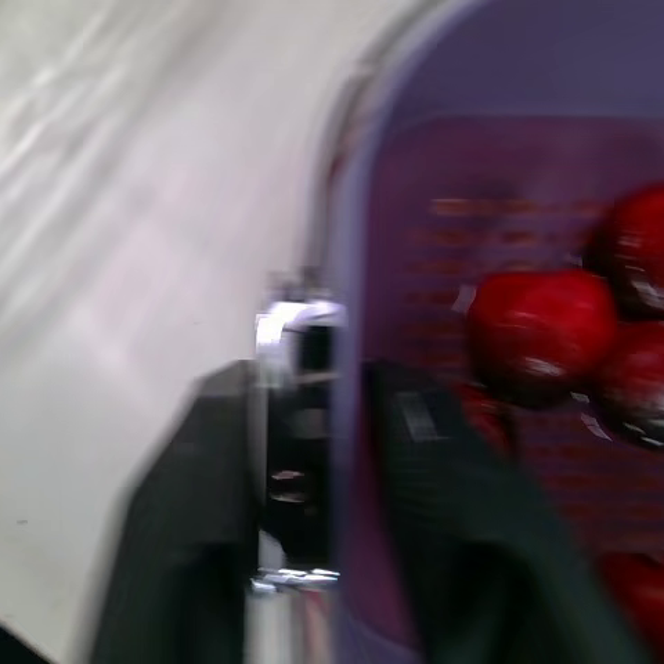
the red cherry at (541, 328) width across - 0.028 metres
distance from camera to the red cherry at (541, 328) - 0.105 metres
